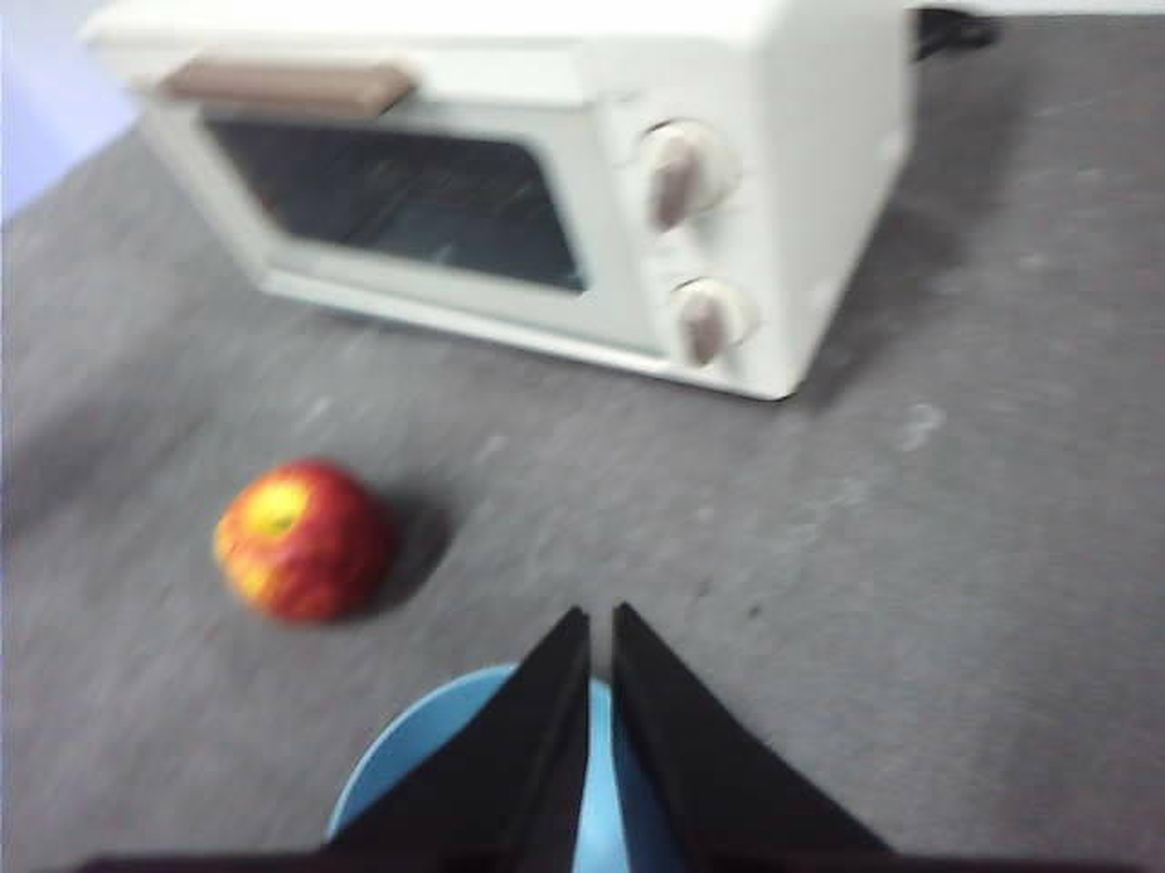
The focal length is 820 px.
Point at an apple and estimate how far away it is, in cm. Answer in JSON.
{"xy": [304, 544], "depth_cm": 35.5}
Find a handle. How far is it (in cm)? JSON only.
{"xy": [350, 91], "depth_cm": 32.1}
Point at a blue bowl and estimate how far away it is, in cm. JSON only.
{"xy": [419, 732], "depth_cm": 29.8}
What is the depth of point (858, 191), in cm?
40.0
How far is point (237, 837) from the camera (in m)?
0.337
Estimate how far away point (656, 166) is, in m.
0.302
